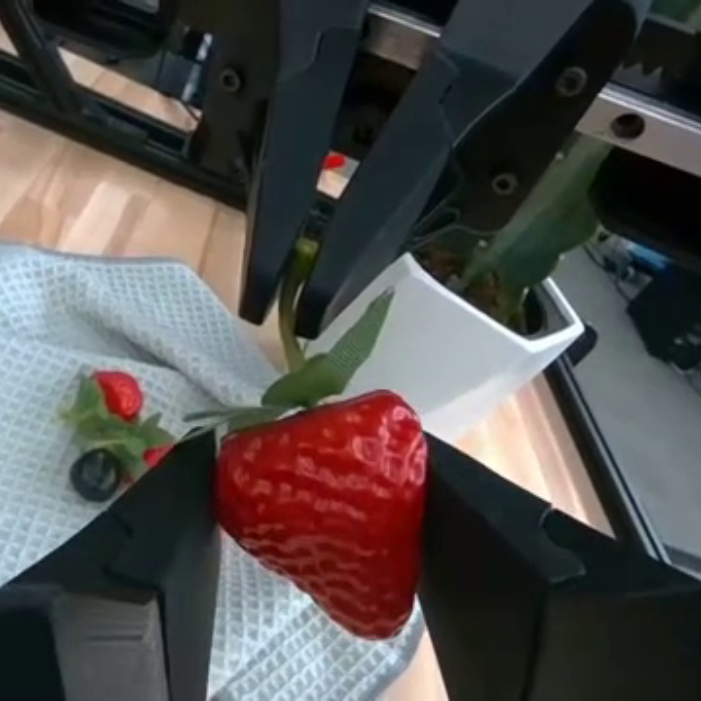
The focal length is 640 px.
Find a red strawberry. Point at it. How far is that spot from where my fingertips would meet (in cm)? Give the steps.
Where the fingertips would meet: pixel (323, 457), depth: about 10.9 cm
Red strawberry: pixel (320, 503), depth: about 8.5 cm
Forward = object depth - fingertip depth = 8.5 - 10.9 = -2.4 cm
Right of the fingertips: about -0.3 cm
Down from the fingertips: about 0.2 cm
Straight-line distance = sqrt(forward^2 + right^2 + down^2) = sqrt((-2.4)^2 + (-0.3)^2 + 0.2^2) = 2.4 cm
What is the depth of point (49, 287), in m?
0.385
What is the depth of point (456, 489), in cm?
8.0
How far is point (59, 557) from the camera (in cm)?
6.6
